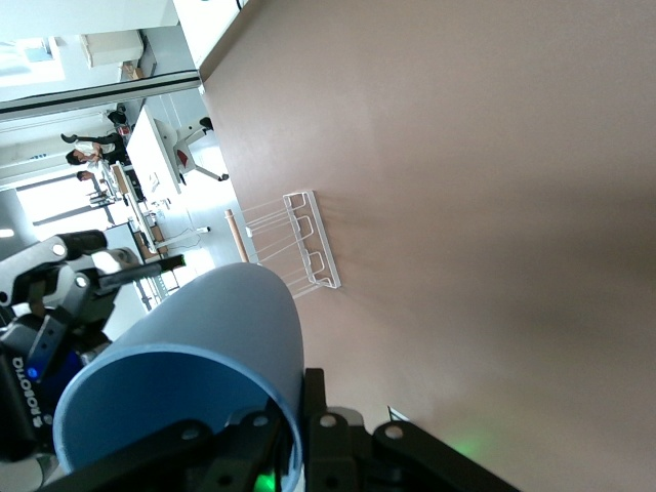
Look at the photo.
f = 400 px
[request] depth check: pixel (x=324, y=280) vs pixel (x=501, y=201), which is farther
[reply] pixel (x=324, y=280)
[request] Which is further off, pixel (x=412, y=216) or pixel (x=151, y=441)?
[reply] pixel (x=412, y=216)
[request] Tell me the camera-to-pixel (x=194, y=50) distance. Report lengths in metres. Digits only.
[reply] 1.137
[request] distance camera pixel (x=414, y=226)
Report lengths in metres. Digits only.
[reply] 0.620
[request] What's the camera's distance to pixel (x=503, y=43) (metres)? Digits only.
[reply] 0.399
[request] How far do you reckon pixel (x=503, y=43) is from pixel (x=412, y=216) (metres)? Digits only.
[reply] 0.275
